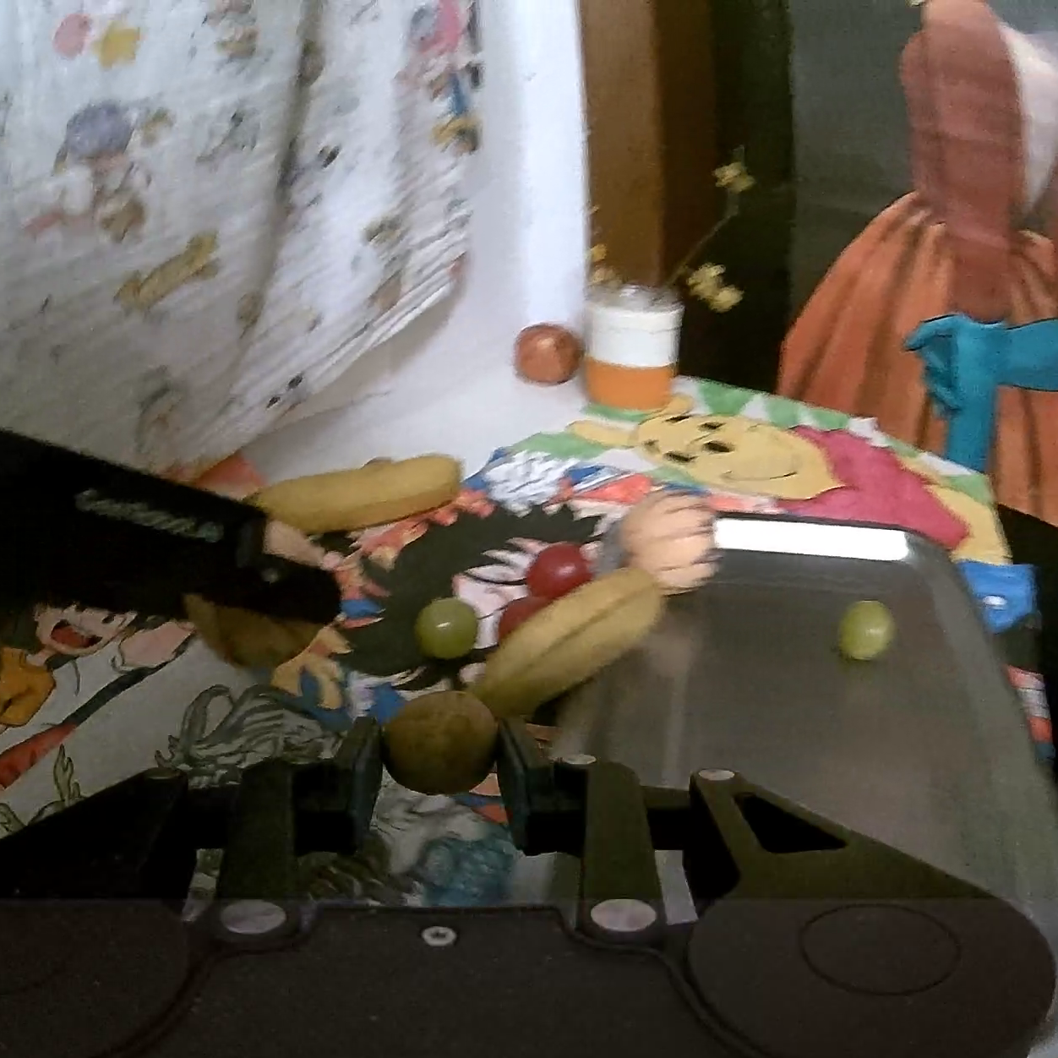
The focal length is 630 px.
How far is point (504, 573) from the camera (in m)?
0.33
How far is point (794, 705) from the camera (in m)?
0.23
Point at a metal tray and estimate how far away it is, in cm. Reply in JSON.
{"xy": [913, 745], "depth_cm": 19.4}
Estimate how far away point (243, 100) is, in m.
0.28
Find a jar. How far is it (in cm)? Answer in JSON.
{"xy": [631, 322], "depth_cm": 47.5}
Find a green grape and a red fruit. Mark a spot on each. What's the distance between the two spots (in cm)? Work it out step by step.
Green grape: pixel (448, 624), depth ≈ 26.3 cm
Red fruit: pixel (560, 569), depth ≈ 28.2 cm
Difference across the image ≈ 5.6 cm
Depth difference = 28.2 − 26.3 = 1.9 cm
Straight-line distance = √(difference across the image² + depth difference²) = √(5.6² + 1.9²) = 5.9 cm
